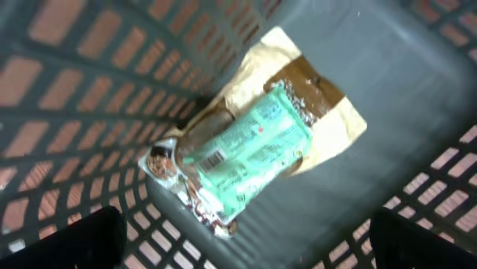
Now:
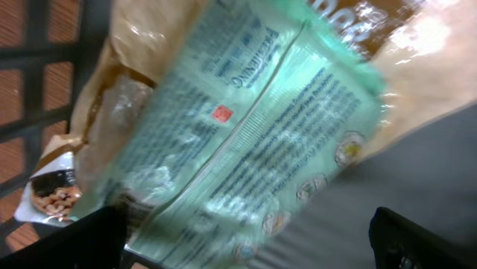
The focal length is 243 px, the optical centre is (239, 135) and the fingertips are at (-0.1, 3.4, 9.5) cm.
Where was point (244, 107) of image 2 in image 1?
[269, 129]
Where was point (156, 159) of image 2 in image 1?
[236, 139]
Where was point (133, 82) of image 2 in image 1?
[230, 113]
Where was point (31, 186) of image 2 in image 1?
[151, 149]
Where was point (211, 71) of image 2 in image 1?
[261, 115]
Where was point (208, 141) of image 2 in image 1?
[255, 137]
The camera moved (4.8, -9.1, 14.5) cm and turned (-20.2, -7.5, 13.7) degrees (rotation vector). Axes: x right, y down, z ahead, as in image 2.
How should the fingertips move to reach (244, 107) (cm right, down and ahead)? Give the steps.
Same point in image 1: (269, 129)
Lens distortion: small
With the camera's turn undone = (269, 129) rotated by (20.2, 7.5, -13.7) degrees = (292, 26)
Disparity in y = 26 − 107 = -81 px
Pixels from centre = 26 − 135 = -109 px
Depth = (focal length × move down − pixels from centre × move ahead) / disparity = (243 × (-9.1) − (-109) × 14.5) / (-81) = (-2211.3 − (-1580.5)) / (-81) = -630.8 / (-81) = 7.8 cm
Right of the camera = (x − centre x) × depth / focal length = (244 − 239) × 7.8 / 243 = 0.2 cm
Down from the camera = (y − centre y) × depth / focal length = (107 − 135) × 7.8 / 243 = -0.9 cm
Offset = (right, down, depth) − fingertips = (0.2, -0.9, 7.8) − (-0.1, 3.4, 9.5) = (0.3, -4.3, -1.7) cm
Between the fingers? no
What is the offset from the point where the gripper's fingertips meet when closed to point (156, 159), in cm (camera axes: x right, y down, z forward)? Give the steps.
Same point in image 1: (236, 139)
Lens distortion: small
With the camera's turn undone = (236, 139) rotated by (20.2, 7.5, -13.7) degrees = (259, 47)
Disparity in y = 47 − 159 = -112 px
Pixels from centre = 47 − 135 = -88 px
Depth = (focal length × move down − pixels from centre × move ahead) / disparity = (243 × (-9.1) − (-88) × 14.5) / (-112) = (-2211.3 − (-1276)) / (-112) = -935.3 / (-112) = 8.4 cm
Right of the camera = (x − centre x) × depth / focal length = (156 − 239) × 8.4 / 243 = -2.9 cm
Down from the camera = (y − centre y) × depth / focal length = (159 − 135) × 8.4 / 243 = 0.8 cm
Offset = (right, down, depth) − fingertips = (-2.9, 0.8, 8.4) − (-0.1, 3.4, 9.5) = (-2.8, -2.6, -1.1) cm
Between the fingers? no
